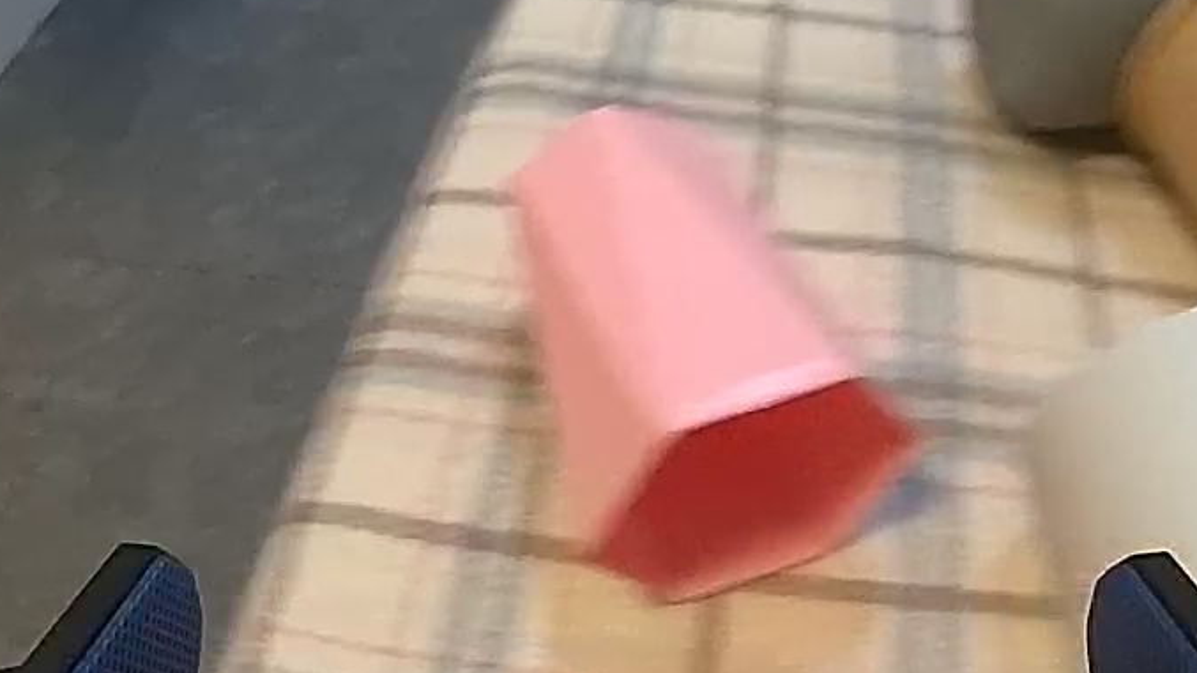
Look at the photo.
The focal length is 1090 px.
- Can I get the width of the pink cup?
(A) 5 cm
(B) 8 cm
- (A)
- Let me know the depth of the pink cup.
(A) 18 cm
(B) 10 cm
(C) 34 cm
- (A)
- Need to know how long the pink cup is before moving on.
(A) 6 cm
(B) 20 cm
(C) 11 cm
(D) 3 cm
- (C)
